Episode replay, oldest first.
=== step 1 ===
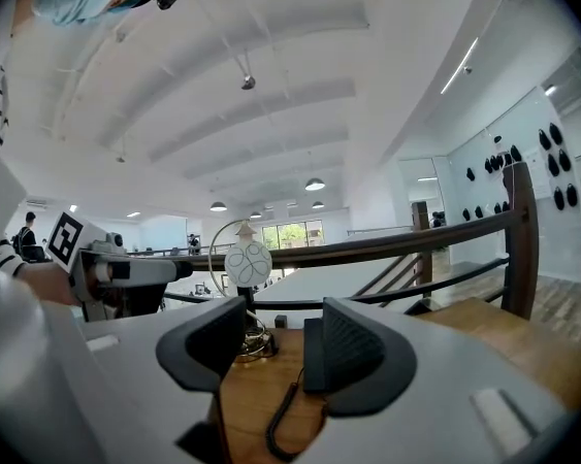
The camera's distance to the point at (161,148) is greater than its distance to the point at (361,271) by 151 centimetres.
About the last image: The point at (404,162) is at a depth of 326 centimetres.
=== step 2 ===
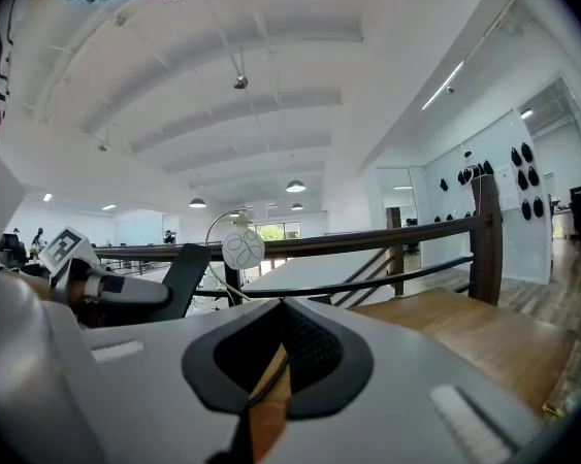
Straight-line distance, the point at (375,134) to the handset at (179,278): 304 centimetres.
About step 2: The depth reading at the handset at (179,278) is 17 centimetres.
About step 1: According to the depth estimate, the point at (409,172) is 324 centimetres from the camera.
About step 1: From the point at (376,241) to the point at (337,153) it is 538 centimetres.
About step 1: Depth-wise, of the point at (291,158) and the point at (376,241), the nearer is the point at (376,241).
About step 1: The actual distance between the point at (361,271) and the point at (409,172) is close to 307 centimetres.
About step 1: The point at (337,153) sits 501 centimetres from the camera.
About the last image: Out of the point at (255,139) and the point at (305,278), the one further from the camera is the point at (255,139).
